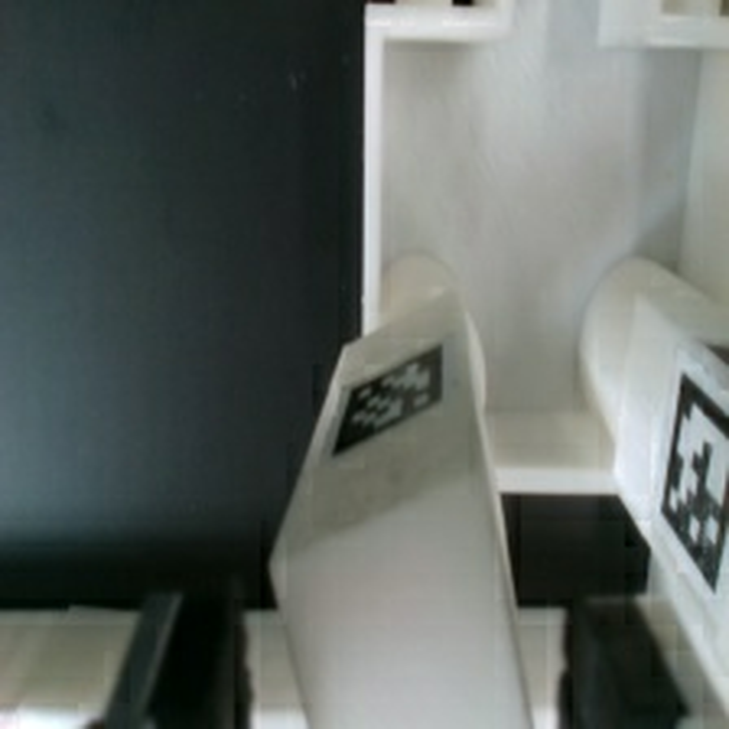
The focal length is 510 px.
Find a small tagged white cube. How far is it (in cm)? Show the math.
Location: (392, 564)
Endpoints: (277, 542), (500, 509)
Apparent size = √((500 − 277)² + (542 − 509)²) = 225 px
Physical size ≈ 3.1 cm
Distance from the camera = focal length × physical size / apparent size = 510 × 3.1 / 225 = 7.0 cm
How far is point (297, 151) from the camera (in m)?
0.15
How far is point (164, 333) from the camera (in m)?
0.16
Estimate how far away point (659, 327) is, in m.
0.13
